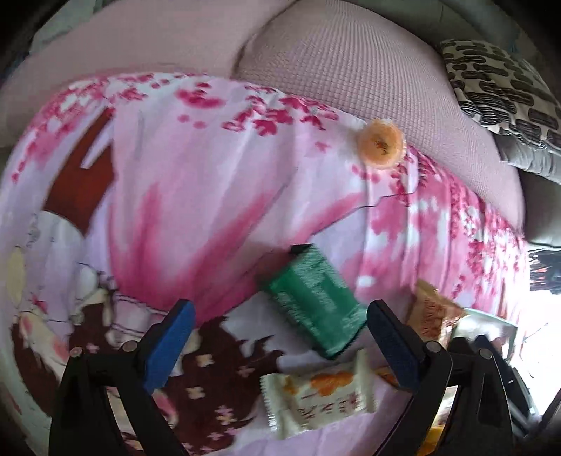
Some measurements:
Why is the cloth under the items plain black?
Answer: The cloth isn't plain black; it has a pink, white and brown floral pattern.
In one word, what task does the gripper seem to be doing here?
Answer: Grasping
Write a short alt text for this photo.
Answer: A gripper with blue-tipped fingers reaches over small packaged items on a pink floral cloth.
i need the depth for the spot at pixel 149,322
Report lengths in cm. No need to be exact.
Answer: I'd estimate 12 centimeters.
Is the small orange jelly cup @ 380,144 or the green packet @ 316,302 the nearer one?
Answer: The green packet is closer to the camera.
